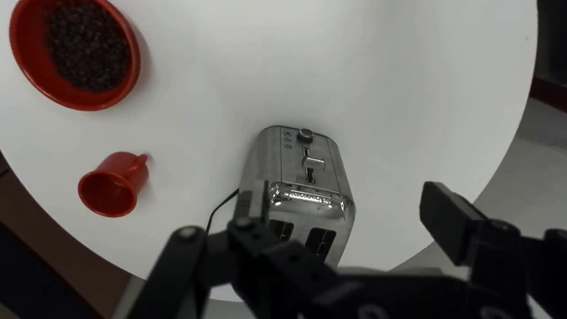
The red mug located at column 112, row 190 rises 7.9 centimetres from the table.
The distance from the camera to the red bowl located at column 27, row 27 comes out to 46.8 centimetres.
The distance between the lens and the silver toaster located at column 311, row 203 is 39.7 centimetres.
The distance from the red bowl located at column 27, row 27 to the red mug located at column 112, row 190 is 27.2 centimetres.
